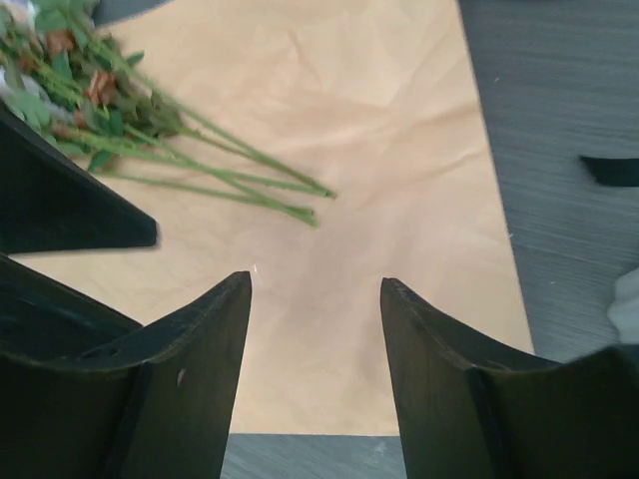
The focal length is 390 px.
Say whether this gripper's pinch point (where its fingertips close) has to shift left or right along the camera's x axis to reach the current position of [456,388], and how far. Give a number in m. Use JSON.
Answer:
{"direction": "right", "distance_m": 0.027}

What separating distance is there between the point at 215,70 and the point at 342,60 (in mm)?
165

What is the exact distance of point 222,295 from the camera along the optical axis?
116 mm

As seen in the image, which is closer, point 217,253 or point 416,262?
point 416,262

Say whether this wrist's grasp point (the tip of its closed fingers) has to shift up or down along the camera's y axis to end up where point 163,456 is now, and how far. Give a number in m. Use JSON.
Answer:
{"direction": "down", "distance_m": 0.024}

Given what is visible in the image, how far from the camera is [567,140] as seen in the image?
1.085ft

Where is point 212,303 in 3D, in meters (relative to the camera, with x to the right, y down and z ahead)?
(-0.030, 0.018, 0.108)

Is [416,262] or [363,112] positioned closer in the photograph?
[416,262]

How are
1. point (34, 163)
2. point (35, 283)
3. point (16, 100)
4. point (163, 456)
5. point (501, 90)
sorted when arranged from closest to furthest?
point (163, 456), point (35, 283), point (34, 163), point (501, 90), point (16, 100)

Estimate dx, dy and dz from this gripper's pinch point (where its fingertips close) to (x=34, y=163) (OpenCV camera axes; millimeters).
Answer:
(-118, -50, 13)

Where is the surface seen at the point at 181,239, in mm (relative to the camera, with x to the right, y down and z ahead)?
(-148, 1, 414)

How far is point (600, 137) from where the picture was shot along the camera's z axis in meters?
0.324

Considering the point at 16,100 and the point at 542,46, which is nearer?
the point at 542,46

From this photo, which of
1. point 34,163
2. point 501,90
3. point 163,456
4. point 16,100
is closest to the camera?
point 163,456

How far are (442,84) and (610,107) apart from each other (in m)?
0.140

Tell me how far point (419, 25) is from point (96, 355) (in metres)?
0.388

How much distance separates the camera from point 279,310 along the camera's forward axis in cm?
36.2

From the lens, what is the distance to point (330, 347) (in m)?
0.339

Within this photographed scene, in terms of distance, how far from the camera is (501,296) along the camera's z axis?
1.016 feet

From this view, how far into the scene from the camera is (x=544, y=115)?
34.2cm

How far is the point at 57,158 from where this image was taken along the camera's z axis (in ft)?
0.547

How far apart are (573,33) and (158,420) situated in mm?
446

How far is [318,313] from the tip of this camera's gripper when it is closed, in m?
0.207

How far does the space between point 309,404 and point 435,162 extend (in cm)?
24.0

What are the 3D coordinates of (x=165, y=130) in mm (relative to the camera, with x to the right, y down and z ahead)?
(-182, -127, 455)

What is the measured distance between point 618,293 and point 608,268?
0.84 inches

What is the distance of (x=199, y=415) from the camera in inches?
3.52
